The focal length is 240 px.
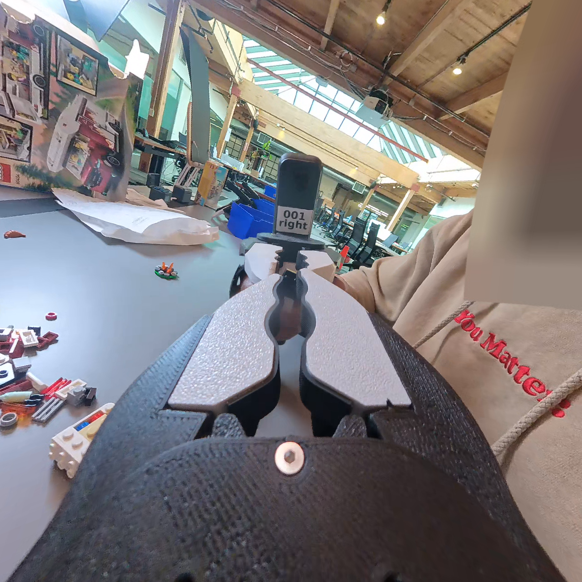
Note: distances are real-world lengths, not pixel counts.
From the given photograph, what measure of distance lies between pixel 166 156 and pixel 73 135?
3275 mm

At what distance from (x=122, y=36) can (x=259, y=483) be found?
6.770 meters

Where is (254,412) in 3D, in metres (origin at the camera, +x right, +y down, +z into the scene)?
(-0.011, 0.036, 0.072)

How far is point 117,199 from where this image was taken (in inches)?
22.12

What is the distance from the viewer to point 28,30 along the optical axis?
0.359 meters

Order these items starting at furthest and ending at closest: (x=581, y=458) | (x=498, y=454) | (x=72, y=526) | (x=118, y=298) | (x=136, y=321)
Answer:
(x=118, y=298) → (x=136, y=321) → (x=498, y=454) → (x=581, y=458) → (x=72, y=526)

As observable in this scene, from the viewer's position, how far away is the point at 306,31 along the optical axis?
4.026m

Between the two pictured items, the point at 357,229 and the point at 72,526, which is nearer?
the point at 72,526

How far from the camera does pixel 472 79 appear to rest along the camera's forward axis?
3630mm

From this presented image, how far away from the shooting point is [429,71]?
12.610ft

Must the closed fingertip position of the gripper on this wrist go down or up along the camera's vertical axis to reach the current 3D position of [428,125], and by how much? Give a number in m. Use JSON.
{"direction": "up", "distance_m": 3.034}

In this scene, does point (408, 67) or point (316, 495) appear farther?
point (408, 67)

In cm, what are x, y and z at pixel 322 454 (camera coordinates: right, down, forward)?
(0.6, 3.4, 5.0)

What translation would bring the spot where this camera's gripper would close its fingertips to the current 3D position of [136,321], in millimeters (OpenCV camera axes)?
(-172, 43, 129)

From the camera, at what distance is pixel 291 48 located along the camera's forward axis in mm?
4177

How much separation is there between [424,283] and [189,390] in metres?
0.319

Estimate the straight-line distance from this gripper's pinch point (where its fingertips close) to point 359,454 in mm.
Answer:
104

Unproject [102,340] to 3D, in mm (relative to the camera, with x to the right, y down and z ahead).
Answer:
(-180, 48, 233)

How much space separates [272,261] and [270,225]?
0.683 m

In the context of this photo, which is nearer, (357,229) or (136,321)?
(136,321)

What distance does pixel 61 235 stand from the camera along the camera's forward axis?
14.24 inches

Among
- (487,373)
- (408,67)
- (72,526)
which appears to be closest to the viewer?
(72,526)

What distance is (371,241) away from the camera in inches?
148.69

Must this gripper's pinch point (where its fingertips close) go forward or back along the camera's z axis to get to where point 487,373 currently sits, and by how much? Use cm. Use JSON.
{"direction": "forward", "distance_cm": 6.7}

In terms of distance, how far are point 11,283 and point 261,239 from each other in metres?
0.257

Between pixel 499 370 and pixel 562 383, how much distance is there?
0.126ft

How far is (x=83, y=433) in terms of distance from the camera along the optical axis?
0.148 metres
